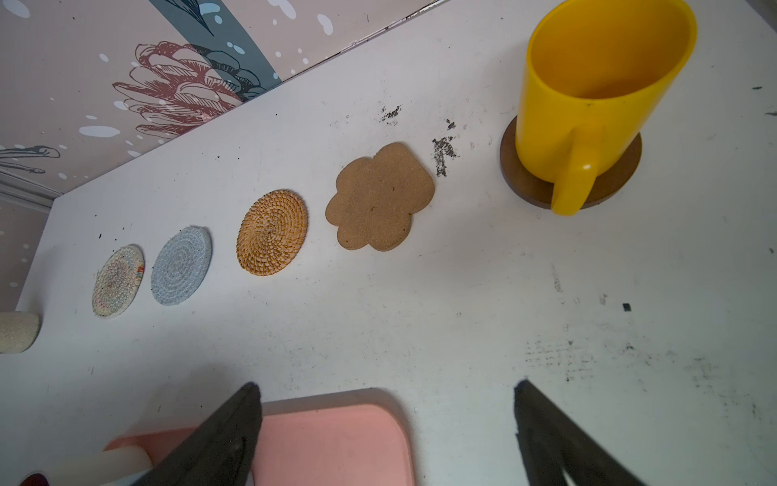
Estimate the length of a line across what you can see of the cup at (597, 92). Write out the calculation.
Physical size ≈ 8.2 cm
Endpoints: (528, 45), (643, 123)
Apparent size = √((643 − 528)² + (123 − 45)²) = 139 px
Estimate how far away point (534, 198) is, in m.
0.24
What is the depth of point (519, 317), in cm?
22.7
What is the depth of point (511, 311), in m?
0.23
